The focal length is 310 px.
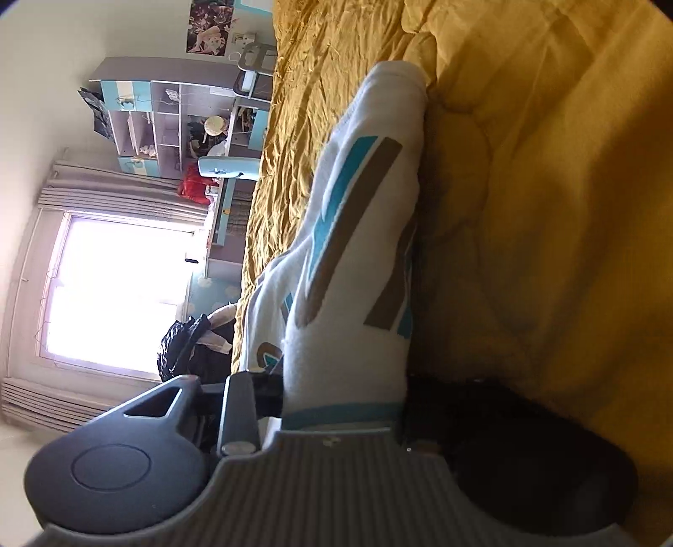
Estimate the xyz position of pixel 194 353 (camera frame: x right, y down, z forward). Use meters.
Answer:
(-0.947, 0.471, 1.959)

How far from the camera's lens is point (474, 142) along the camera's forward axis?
4.44 inches

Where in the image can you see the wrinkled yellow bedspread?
(547, 211)

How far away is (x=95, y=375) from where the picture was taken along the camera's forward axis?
6.668 feet

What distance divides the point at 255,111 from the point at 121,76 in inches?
39.95

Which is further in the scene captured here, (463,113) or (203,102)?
(203,102)

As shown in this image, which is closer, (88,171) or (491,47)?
(491,47)

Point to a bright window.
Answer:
[118,290]

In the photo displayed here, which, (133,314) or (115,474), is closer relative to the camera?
(115,474)

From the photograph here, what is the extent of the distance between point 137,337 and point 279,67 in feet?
7.749

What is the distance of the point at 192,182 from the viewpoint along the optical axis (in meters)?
2.365

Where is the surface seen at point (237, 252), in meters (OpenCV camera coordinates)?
(-0.712, -0.237, 2.256)

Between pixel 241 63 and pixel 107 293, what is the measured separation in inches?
86.35

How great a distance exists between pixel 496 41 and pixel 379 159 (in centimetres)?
9.0

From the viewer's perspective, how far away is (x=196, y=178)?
2.360 metres

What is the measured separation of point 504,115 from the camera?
3.78 inches

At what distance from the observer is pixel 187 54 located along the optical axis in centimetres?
153.5

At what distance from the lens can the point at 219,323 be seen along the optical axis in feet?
6.775

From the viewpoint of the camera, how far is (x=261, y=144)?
195.8cm
